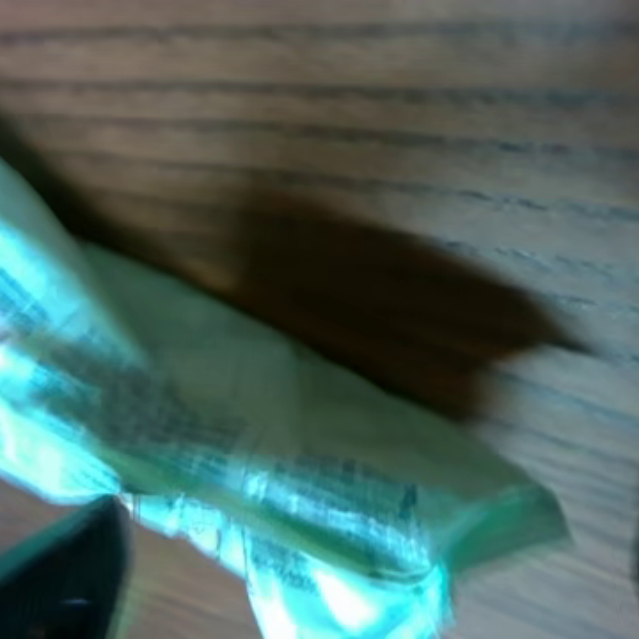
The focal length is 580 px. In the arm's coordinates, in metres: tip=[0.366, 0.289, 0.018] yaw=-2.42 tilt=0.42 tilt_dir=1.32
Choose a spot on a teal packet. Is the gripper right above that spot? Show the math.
Teal packet: at (123, 391)
Going straight down, the gripper lands at: (378, 527)
Gap right in the image ≈ -0.042 m
Gap up in the image ≈ 0.021 m
Image right, in the arm's axes = (cos(yaw), sin(yaw)) = (cos(-2.42), sin(-2.42)) = (-0.751, -0.661)
Image up, in the arm's axes = (-sin(yaw), cos(yaw)) = (0.661, -0.751)
Move = gap right × image right + gap up × image up = -0.042 × (-0.751, -0.661) + 0.021 × (0.661, -0.751) = (0.045, 0.012) m
New position = tip + move = (0.366, 0.289) + (0.045, 0.012) = (0.411, 0.301) m
Length of the move = √(0.045² + 0.012²) = 0.047 m
Lined up (within 0.02 m)? 0.047 ≥ 0.02, so no
